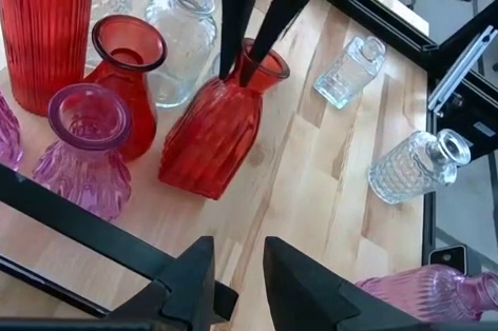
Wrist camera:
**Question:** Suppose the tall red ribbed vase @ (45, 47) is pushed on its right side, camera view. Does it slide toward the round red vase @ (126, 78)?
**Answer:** No.

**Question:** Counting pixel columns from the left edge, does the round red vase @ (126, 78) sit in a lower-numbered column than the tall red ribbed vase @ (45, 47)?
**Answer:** No.

